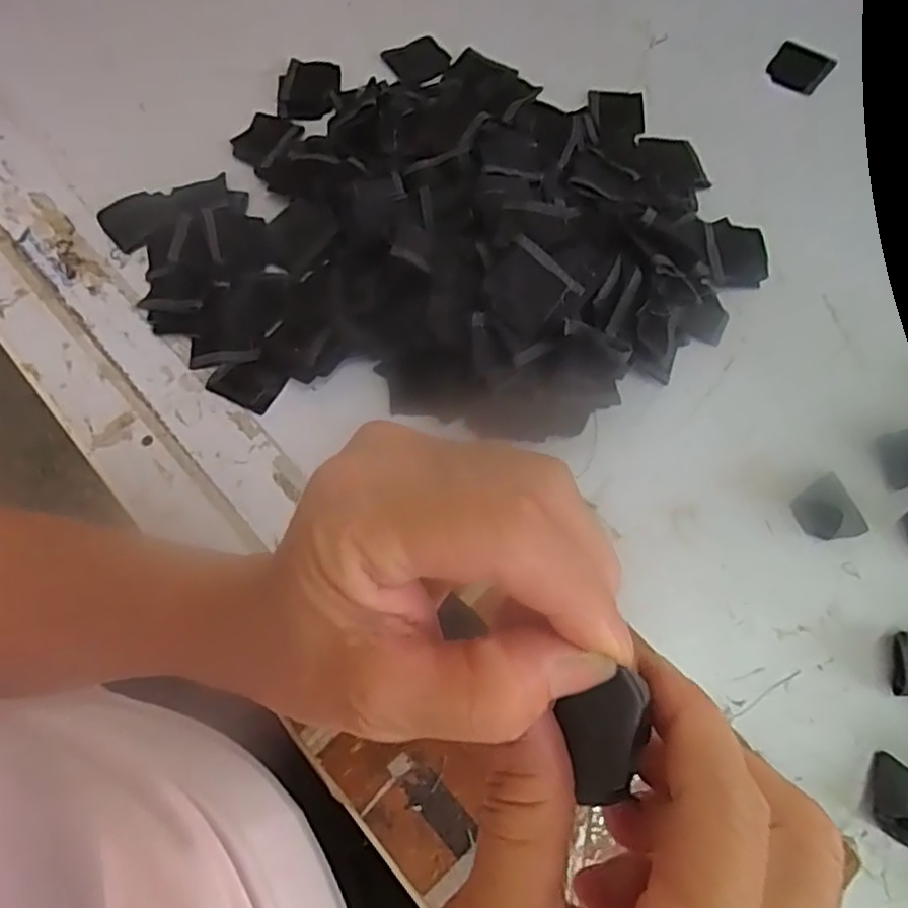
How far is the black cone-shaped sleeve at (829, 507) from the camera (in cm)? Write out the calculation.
Edge pixels: (816, 479), (855, 537)
Real size: about 4.4 cm
Size in pixels = sqrt((855 - 816)^2 + (537 - 479)^2) = 70 px
Focal length: about 660 px
Distance = focal length * real size / size in pixels = 660 * 4.4 / 70 = 41.5 cm
